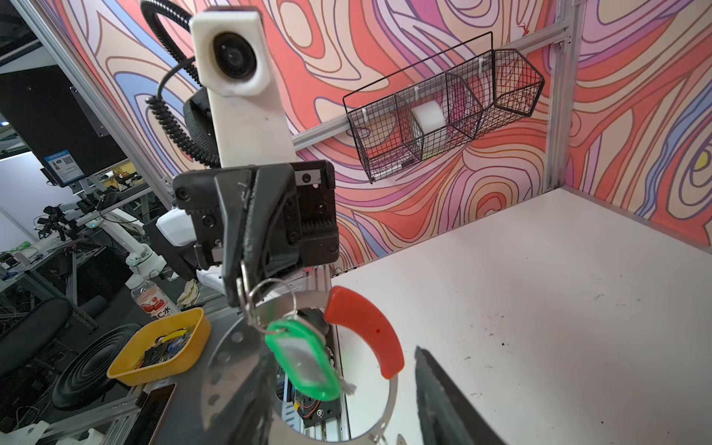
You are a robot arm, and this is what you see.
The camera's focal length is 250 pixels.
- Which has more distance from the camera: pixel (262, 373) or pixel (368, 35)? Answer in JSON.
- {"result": "pixel (368, 35)"}
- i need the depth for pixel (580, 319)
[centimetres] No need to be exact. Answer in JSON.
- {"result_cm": 44}
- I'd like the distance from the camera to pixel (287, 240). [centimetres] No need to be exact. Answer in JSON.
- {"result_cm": 16}
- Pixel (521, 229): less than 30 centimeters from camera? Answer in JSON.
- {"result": false}
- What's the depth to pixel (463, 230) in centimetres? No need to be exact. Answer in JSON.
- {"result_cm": 72}
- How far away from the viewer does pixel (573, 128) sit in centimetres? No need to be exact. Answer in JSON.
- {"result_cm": 67}
